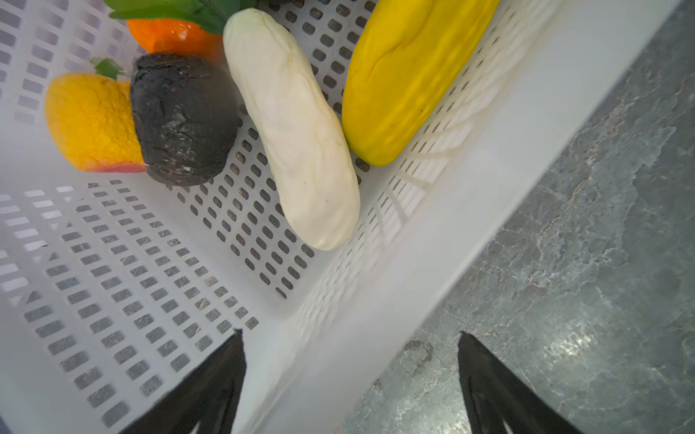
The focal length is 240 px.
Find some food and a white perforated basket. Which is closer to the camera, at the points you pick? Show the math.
Food: at (293, 116), depth ≈ 11.4 cm
White perforated basket: at (138, 267), depth ≈ 15.8 cm
Compare the depths: 11.4 < 15.8
Closer to the camera: food
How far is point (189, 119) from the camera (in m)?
0.128
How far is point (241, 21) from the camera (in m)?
0.121
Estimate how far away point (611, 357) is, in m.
0.131
